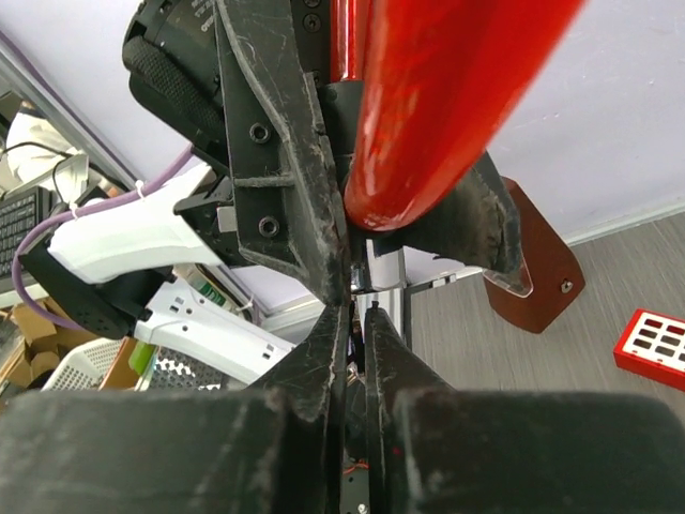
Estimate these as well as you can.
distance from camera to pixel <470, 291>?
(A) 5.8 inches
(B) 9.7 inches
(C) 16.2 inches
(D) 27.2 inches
D
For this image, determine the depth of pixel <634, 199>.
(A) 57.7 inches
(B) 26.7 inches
B
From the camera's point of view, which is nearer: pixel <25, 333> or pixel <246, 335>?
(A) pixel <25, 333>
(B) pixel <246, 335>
B
